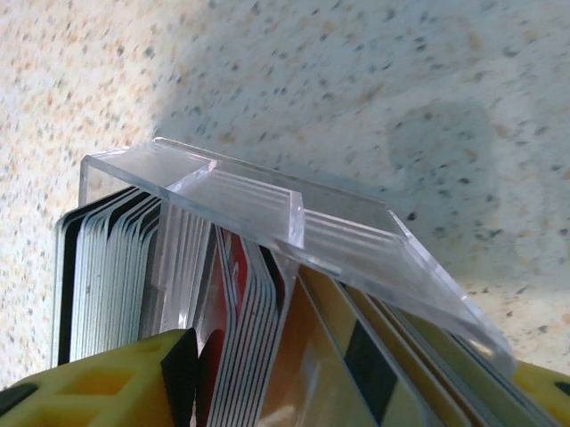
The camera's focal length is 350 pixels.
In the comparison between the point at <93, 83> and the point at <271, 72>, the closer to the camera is the point at <271, 72>.
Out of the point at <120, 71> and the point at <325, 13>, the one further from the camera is the point at <120, 71>.
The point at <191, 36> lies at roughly 12 centimeters from the camera.
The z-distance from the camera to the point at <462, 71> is 10 centimeters.
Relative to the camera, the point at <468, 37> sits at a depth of 9 centimeters.
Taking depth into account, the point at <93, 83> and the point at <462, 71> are 14 centimeters apart.
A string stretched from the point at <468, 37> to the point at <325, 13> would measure 4 centimeters.
